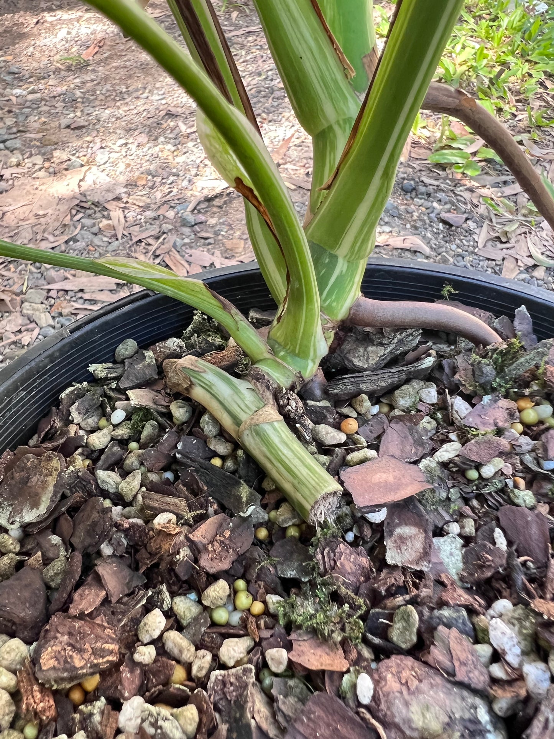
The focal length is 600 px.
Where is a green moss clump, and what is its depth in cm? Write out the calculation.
Position in the image: (324, 611)
Opposite edges: (278, 603), (360, 619)
Apparent span = √((360 - 278)² + (619 - 603)²) = 84 px
True span ≈ 2.4 cm
Distance = focal length · true span / apparent span = 600 · 2.4 / 84 = 17.1 cm
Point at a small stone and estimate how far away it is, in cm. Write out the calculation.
Position in the image: (505, 642)
Opposite edges: (491, 618), (519, 666)
Apparent span = √((519 - 491)² + (666 - 618)²) = 56 px
True span ≈ 1.5 cm
Distance = focal length · true span / apparent span = 600 · 1.5 / 56 = 16.1 cm
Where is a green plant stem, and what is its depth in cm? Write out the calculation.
Position in the image: (258, 434)
Opposite edges: (168, 360), (334, 507)
Apparent span = √((334 - 168)² + (507 - 360)²) = 222 px
True span ≈ 7.0 cm
Distance = focal length · true span / apparent span = 600 · 7.0 / 222 = 18.9 cm
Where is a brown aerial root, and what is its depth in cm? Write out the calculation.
Position in the image: (420, 318)
Opposite edges: (351, 309), (497, 334)
Apparent span = √((497 - 351)² + (334 - 309)²) = 148 px
True span ≈ 5.5 cm
Distance = focal length · true span / apparent span = 600 · 5.5 / 148 = 22.3 cm
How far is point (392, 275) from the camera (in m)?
0.248
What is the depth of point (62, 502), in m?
0.199
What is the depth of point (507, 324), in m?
0.238
